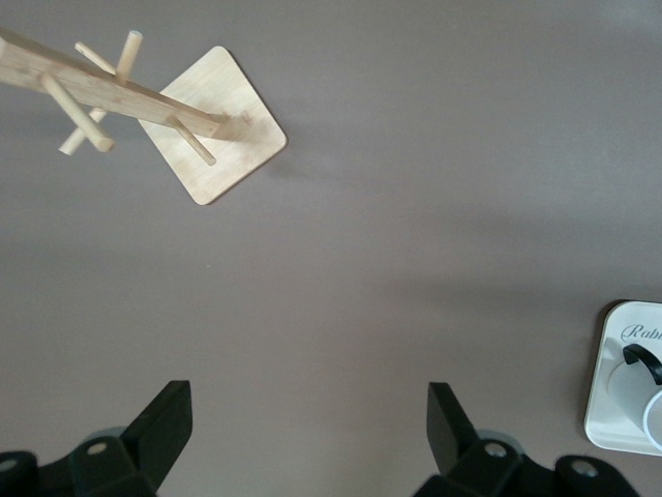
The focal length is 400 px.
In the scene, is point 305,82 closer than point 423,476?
Yes

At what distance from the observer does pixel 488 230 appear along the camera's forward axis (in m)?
0.552

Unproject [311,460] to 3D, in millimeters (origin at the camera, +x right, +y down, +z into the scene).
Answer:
(-36, 330, 635)

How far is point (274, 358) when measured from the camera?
0.614m

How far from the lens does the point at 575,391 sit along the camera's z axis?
574 millimetres

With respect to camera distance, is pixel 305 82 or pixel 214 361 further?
pixel 214 361

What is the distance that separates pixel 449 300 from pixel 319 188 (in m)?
0.244

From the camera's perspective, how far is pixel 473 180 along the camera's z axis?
0.544 metres

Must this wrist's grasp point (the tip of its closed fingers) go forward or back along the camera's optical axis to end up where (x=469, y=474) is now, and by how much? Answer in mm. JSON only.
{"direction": "back", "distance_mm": 71}

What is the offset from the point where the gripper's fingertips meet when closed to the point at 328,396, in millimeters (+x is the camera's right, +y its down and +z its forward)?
(1, 157, 450)

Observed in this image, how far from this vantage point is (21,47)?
0.242m

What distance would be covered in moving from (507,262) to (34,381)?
2.548 feet

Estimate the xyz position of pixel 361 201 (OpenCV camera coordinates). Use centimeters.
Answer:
(3.8, -7.2, 56.4)

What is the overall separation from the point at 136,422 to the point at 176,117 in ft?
1.261

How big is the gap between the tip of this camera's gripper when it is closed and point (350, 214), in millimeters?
421

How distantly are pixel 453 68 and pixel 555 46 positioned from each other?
5.08 inches

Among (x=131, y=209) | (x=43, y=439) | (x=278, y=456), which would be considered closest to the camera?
(x=131, y=209)

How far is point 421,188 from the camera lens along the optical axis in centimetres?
55.2

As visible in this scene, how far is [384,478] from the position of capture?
2.056 ft

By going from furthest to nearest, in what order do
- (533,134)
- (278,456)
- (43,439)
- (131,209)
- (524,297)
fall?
1. (43,439)
2. (278,456)
3. (131,209)
4. (524,297)
5. (533,134)

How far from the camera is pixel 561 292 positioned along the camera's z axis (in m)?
0.555

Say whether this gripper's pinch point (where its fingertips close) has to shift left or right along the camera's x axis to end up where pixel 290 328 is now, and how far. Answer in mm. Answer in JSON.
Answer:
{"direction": "left", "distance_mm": 56}

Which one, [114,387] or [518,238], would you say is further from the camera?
[114,387]

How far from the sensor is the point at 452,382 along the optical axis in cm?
59.1

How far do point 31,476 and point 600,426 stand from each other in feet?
2.242

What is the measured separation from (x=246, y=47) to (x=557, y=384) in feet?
2.125

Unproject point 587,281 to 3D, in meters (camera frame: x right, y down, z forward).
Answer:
(0.349, 0.039, 0.549)
